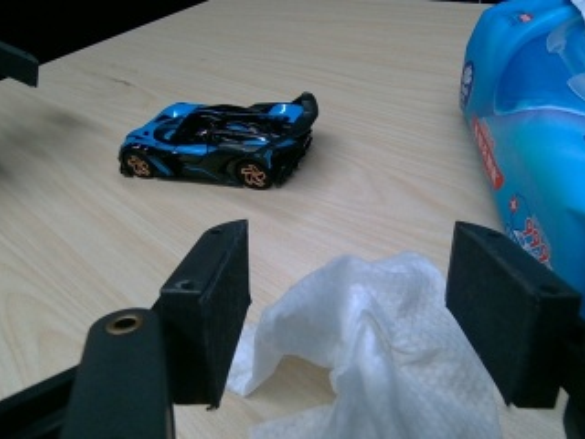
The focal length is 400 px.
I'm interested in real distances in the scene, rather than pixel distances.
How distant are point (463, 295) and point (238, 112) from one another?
0.212 metres

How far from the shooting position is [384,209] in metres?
0.220

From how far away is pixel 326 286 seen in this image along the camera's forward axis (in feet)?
0.469

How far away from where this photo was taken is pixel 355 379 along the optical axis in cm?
12.5

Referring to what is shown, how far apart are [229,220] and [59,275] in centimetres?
9.7

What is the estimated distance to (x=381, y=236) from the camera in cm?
20.4

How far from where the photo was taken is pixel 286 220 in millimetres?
226

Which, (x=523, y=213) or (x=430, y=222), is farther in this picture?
(x=430, y=222)

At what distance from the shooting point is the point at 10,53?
31.7 cm

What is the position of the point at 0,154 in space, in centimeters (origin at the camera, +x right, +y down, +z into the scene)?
(-24.9, -5.6, 34.9)

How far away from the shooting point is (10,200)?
11.44 inches

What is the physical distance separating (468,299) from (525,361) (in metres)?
0.022

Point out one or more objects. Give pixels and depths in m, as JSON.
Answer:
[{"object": "crumpled wipe", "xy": [372, 357], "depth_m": 0.132}]

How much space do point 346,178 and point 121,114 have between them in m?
0.241

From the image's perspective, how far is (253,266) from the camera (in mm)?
204

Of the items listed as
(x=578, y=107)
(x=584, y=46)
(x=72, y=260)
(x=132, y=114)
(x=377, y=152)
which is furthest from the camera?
(x=132, y=114)

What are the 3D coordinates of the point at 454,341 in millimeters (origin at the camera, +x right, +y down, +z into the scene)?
(61, 46, 147)

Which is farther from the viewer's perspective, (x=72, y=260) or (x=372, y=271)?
(x=72, y=260)
